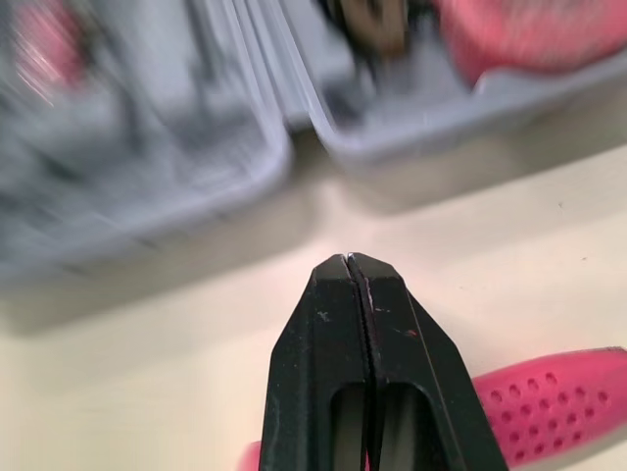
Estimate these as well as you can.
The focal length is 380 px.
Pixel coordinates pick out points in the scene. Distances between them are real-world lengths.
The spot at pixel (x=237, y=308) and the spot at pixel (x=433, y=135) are 79 mm apart.
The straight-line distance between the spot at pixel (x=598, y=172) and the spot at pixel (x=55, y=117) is 182 mm.
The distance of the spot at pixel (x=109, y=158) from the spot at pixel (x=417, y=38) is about 112 mm.
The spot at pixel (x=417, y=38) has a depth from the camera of 132 mm.
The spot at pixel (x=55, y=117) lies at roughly 131 mm from the camera.
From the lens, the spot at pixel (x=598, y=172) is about 122 mm away.
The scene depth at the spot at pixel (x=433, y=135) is 114 mm.
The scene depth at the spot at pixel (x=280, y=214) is 124 mm.
